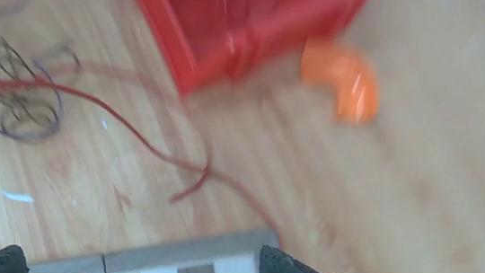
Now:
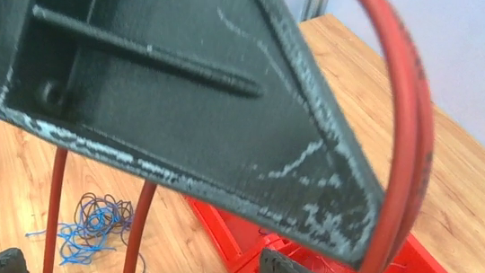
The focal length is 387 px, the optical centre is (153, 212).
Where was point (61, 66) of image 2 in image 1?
moved
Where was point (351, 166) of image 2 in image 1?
moved
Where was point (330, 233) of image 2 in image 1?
moved
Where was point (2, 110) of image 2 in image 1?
moved
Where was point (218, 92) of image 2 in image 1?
out of view
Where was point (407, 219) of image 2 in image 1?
moved
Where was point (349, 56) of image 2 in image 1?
out of view
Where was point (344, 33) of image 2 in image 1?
out of view
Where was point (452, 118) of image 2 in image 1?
out of view
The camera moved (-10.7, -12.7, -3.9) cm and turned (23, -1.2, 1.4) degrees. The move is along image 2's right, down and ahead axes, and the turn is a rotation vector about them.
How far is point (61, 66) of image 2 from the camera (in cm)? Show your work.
Match in image 1: it moved, so can't triangulate
Depth by eye ≈ 8.5 cm
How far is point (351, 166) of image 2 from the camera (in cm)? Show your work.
Match in image 1: it moved, so can't triangulate
Depth by eye ≈ 6.8 cm
